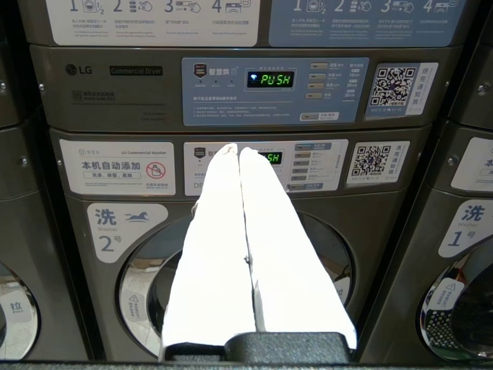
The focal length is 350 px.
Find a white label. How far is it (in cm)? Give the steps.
Location: (103, 16)
Edges: (49, 16), (259, 16)
Span in pixels = 259 - 49 = 210 px
True span ≈ 28.3 cm
Depth = focal length × true span / span in pixels = 350 × 28.3 / 210 = 47.2 cm
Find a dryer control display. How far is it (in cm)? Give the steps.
Location: (242, 91)
Edges: (182, 91), (361, 90)
Span in pixels = √((361 - 182)² + (91 - 90)²) = 179 px
True span ≈ 27.9 cm
Depth = focal length × true span / span in pixels = 350 × 27.9 / 179 = 54.6 cm
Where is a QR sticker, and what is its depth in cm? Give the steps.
Location: (391, 89)
Edges: (393, 67), (393, 105)
Span in pixels = 105 - 67 = 38 px
True span ≈ 6.1 cm
Depth = focal length × true span / span in pixels = 350 × 6.1 / 38 = 56.2 cm
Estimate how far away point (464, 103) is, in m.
0.595
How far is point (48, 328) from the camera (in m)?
0.833
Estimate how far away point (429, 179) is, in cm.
68.1
